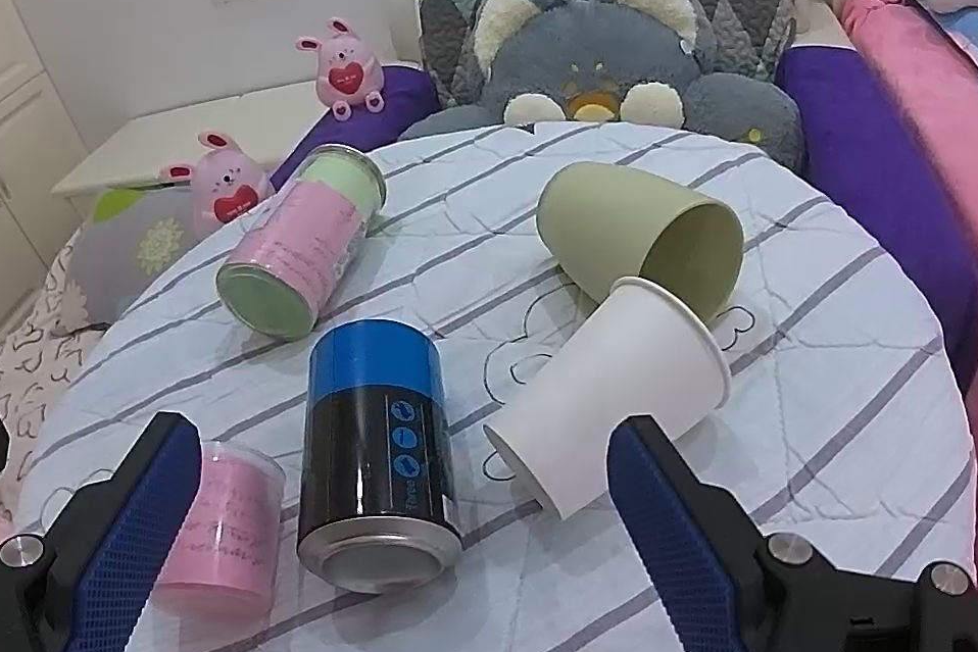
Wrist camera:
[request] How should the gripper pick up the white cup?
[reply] Close the jaws gently around its sides, since a thin-walled cup can be crushed easily.
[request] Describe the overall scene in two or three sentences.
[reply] Several cups and cylindrical containers sit on a round surface covered with a white, striped quilted cloth, with the two jaws of a gripper reaching in from the bottom. Behind it are a big grey plush toy, two pink rabbit-like figures with red hearts, and purple and pink fabric.
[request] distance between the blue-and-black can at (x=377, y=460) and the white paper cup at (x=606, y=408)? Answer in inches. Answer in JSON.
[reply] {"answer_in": 3.6}
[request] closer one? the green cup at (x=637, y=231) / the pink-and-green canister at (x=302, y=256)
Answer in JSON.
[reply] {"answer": "green cup"}
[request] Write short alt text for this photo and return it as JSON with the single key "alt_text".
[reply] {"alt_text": "Gripper jaws in front of cups and cylindrical containers on a striped white cloth, with plush toys behind"}
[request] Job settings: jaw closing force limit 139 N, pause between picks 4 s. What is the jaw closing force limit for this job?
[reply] 139 N
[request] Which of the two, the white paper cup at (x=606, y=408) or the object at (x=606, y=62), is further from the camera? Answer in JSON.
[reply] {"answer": "object at (x=606, y=62)"}
